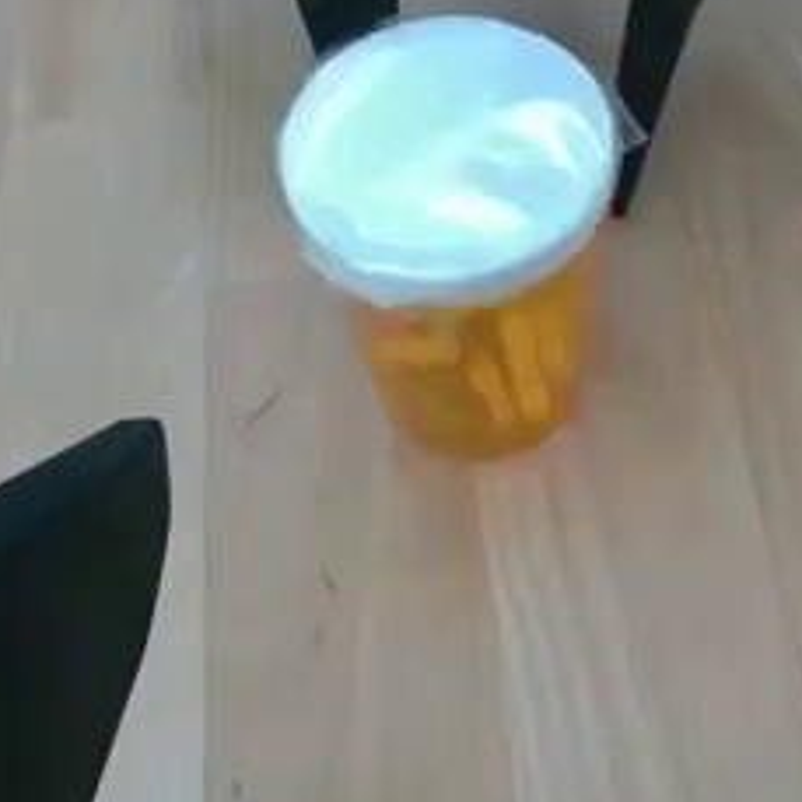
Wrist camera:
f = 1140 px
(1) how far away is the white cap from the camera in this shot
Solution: around 15.4 cm
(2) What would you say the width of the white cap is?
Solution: around 4.5 cm
